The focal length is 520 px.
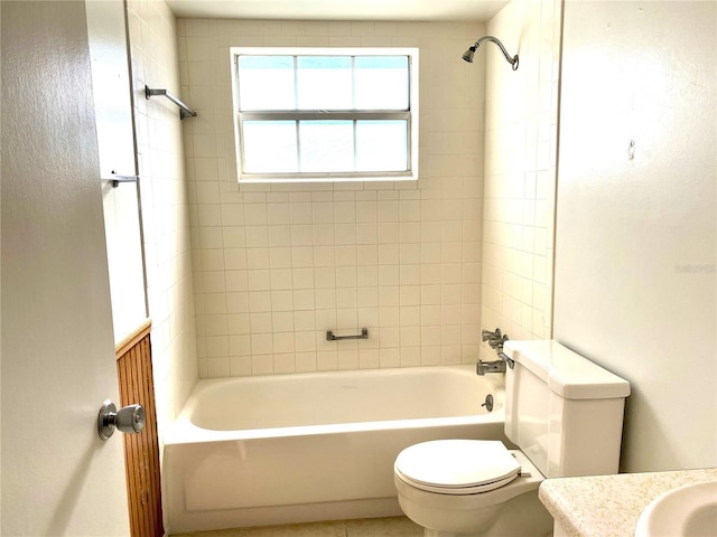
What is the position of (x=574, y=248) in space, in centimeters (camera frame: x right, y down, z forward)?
(78, -7, 189)

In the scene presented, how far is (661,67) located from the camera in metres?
1.39

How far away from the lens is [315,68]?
2.88 m

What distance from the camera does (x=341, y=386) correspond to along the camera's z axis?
114 inches

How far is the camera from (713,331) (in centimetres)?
123

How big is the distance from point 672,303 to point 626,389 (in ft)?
1.04

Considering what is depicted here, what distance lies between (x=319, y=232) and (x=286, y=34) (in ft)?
3.42

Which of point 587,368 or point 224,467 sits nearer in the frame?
point 587,368

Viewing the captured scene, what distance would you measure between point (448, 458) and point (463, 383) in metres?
1.06

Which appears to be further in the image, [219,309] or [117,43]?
[219,309]

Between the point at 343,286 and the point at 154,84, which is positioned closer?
the point at 154,84

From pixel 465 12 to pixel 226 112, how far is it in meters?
1.32

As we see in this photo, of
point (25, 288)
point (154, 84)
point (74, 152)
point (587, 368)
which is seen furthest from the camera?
point (154, 84)

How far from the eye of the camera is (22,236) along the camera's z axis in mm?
649

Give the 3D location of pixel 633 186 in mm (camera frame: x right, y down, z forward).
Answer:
(809, -242, 1529)

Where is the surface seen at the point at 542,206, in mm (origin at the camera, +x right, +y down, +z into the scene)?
(759, -256, 2143)

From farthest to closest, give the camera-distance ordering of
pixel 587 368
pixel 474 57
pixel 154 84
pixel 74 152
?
pixel 474 57 > pixel 154 84 > pixel 587 368 > pixel 74 152

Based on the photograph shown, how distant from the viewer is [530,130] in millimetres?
2248

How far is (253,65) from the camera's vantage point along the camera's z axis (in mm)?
2846

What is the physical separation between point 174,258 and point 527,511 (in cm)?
180

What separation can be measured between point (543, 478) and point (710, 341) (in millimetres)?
780

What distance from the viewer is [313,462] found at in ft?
7.20

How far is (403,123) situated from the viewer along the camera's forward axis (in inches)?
116
